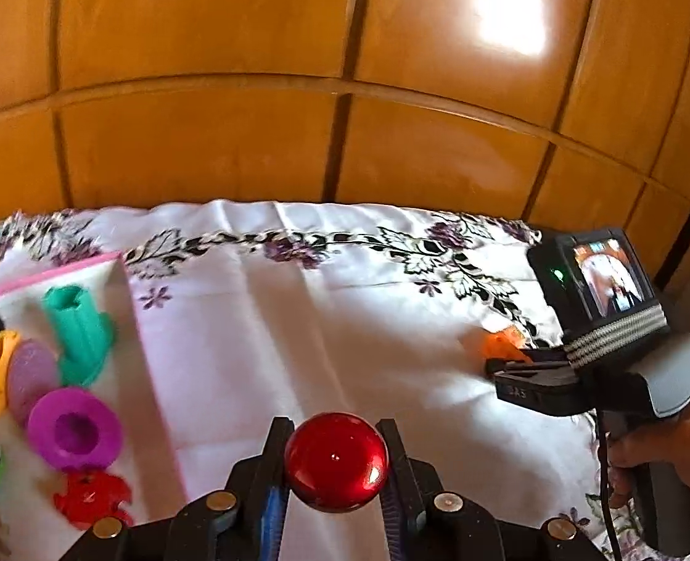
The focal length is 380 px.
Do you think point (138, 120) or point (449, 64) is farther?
point (449, 64)

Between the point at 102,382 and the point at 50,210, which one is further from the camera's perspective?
the point at 50,210

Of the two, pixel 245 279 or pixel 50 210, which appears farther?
pixel 50 210

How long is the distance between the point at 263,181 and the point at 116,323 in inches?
12.09

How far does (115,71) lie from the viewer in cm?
35.1

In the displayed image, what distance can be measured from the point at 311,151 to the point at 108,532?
0.502 metres

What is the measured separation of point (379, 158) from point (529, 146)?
0.912 feet

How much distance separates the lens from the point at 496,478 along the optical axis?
0.710 ft

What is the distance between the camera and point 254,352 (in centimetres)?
26.9

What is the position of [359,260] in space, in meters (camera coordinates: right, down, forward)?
(0.015, -0.021, 0.398)

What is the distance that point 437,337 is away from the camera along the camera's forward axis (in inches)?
12.78

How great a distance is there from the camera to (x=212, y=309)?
29.6 cm

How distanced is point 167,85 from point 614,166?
0.832m

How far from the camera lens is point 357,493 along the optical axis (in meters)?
0.078

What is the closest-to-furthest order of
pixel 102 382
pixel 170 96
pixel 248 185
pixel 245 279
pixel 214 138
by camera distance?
1. pixel 102 382
2. pixel 245 279
3. pixel 170 96
4. pixel 214 138
5. pixel 248 185

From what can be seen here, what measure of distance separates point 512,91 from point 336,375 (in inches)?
20.51

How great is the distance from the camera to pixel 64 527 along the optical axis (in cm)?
13.0

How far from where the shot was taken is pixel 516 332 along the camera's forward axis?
326 millimetres

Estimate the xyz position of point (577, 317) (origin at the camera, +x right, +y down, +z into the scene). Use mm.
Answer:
(126, 16, 177)

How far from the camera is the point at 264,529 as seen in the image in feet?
0.212

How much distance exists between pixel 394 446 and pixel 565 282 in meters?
0.147

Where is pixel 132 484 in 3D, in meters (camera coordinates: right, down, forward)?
(-0.120, 0.110, 0.165)

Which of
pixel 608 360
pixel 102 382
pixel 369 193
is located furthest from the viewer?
pixel 369 193
